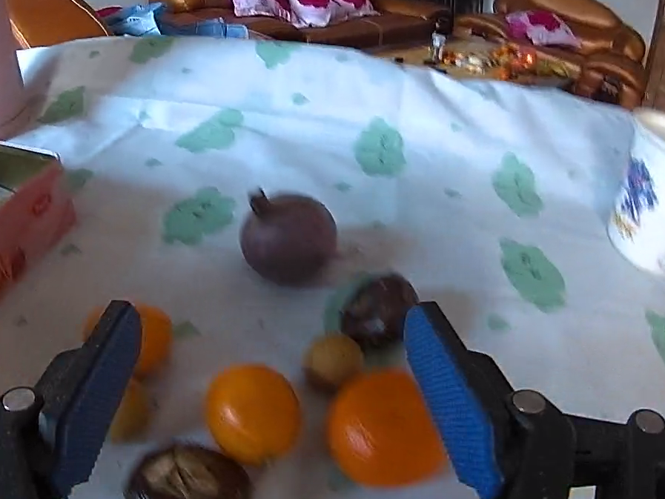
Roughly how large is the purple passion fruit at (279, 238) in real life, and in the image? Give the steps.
Physical span ~ 5.1 cm
Edges: (239, 234), (337, 245)
Span in pixels = sqrt((337 - 239)**2 + (245 - 234)**2) = 99 px
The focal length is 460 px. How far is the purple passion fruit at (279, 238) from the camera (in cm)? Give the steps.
Depth = focal length * physical span / span in pixels = 460 * 5.1 / 99 = 23.7 cm
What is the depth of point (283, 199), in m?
0.23
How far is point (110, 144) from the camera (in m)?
0.38
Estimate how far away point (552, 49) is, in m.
2.65
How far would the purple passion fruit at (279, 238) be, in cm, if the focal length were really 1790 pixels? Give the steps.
Depth = focal length * physical span / span in pixels = 1790 * 5.1 / 99 = 92.2 cm
